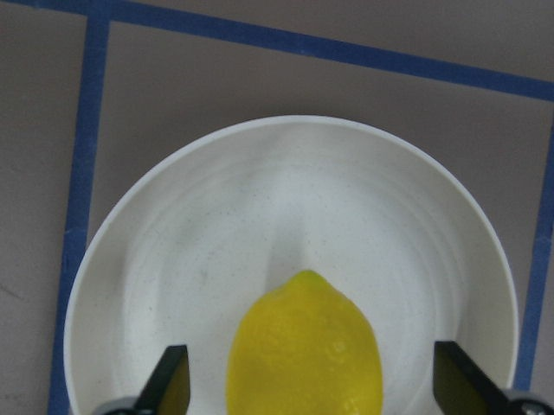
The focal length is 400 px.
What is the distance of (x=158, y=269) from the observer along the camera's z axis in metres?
0.185

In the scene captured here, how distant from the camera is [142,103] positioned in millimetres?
185

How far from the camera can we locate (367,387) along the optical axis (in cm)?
13.8

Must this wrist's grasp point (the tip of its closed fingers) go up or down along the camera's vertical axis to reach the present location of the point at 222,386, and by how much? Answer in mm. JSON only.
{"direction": "down", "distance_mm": 29}

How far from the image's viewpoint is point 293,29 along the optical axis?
191mm

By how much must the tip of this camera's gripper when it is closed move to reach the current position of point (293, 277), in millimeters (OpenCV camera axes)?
(-6, -29, 4)

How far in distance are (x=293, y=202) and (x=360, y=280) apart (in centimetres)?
5.1

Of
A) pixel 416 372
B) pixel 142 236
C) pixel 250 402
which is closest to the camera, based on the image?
pixel 250 402

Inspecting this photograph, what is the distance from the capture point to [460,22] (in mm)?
200

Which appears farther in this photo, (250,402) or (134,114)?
(134,114)

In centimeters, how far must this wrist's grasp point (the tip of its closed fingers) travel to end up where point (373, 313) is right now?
5.4

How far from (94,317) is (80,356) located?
0.016 metres

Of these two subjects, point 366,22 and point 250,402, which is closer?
point 250,402

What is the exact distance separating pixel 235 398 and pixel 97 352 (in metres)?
0.068

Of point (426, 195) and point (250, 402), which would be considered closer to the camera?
point (250, 402)

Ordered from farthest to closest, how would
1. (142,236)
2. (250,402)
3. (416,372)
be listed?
(416,372) > (142,236) > (250,402)

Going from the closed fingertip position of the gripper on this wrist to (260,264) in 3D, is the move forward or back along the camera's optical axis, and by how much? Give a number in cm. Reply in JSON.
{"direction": "forward", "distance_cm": 3.3}

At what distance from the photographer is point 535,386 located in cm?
21.7

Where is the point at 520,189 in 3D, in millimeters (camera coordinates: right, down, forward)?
(126, -9, 209)

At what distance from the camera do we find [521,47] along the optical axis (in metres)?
0.204

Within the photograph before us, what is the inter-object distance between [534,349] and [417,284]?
0.260 feet

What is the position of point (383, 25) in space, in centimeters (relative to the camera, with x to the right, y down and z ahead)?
(5.1, -8.9, 19.6)

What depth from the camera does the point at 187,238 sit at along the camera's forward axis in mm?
186

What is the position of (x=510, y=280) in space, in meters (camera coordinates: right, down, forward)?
(0.105, 0.033, 0.182)

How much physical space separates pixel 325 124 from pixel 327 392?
0.104 meters

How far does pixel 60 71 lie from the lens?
18.1 centimetres

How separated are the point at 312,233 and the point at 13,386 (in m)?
0.159
